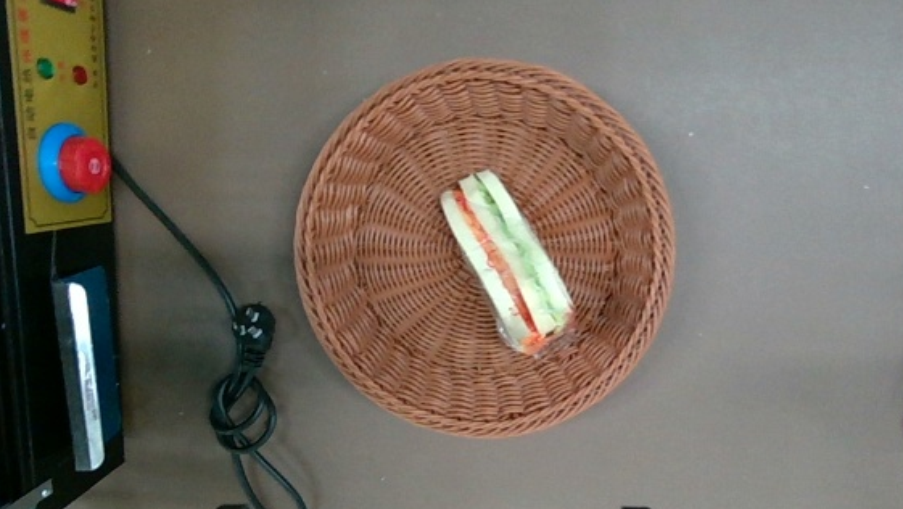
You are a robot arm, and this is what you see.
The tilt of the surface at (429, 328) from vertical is 88°.
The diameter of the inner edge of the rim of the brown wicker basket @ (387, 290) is 27.5 cm.
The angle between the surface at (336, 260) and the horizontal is 58°.
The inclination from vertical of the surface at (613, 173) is 29°.
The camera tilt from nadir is 10°.
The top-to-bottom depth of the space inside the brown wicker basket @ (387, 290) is 4.4 cm.
